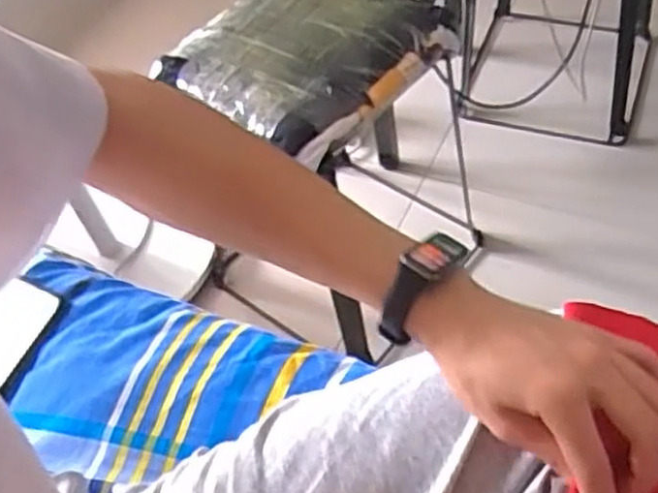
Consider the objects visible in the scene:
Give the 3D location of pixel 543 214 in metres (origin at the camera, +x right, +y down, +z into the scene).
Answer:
(0.383, -0.057, 1.309)

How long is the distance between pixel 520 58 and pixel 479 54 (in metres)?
0.092

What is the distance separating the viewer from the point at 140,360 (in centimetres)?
62.8

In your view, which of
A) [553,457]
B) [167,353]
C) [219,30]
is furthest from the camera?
[219,30]

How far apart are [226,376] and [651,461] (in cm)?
34.4

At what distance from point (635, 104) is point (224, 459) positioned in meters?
1.137

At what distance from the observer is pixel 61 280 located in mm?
687

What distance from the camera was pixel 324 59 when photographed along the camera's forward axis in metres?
0.907

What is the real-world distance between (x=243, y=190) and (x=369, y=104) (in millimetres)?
484

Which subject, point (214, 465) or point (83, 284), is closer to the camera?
point (214, 465)

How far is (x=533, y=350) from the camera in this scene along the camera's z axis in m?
0.373

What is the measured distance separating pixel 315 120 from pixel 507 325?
523 millimetres

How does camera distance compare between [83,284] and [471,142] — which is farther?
[471,142]

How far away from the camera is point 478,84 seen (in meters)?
1.536

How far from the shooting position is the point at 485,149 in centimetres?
140.7

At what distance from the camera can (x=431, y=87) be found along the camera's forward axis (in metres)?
1.445

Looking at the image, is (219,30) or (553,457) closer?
(553,457)

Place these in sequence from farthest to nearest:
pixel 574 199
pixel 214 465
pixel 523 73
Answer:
pixel 523 73 → pixel 574 199 → pixel 214 465

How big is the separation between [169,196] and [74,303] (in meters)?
0.276

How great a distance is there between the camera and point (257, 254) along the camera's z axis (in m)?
0.441

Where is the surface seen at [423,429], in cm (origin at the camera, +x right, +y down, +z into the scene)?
(5.7, 10.9, 44.3)

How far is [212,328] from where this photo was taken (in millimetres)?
639

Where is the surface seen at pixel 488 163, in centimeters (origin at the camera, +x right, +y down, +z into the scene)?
(30.0, -15.5, 138.2)
